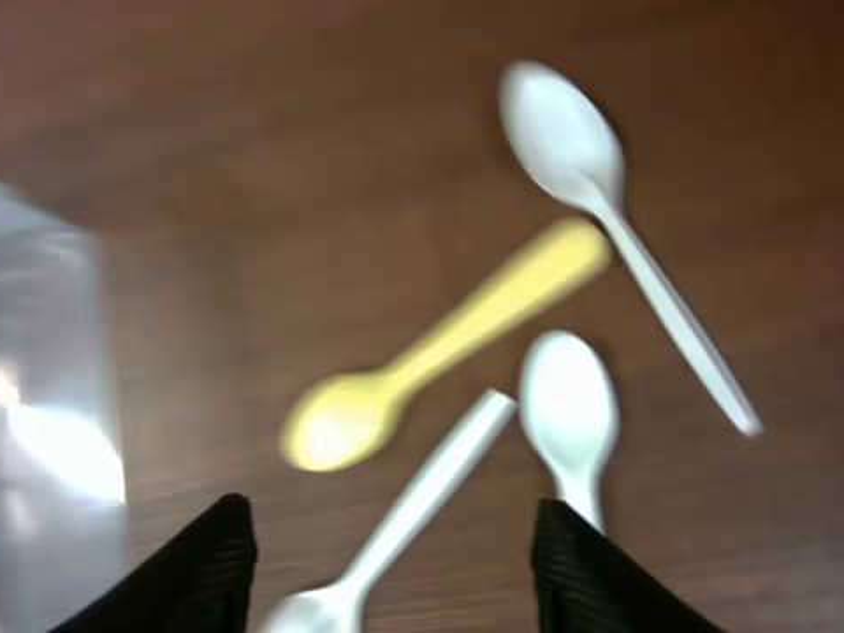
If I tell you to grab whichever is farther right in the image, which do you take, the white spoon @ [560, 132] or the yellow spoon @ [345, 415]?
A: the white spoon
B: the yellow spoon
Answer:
A
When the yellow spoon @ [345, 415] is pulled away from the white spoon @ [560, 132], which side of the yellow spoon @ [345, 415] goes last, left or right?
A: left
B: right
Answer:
B
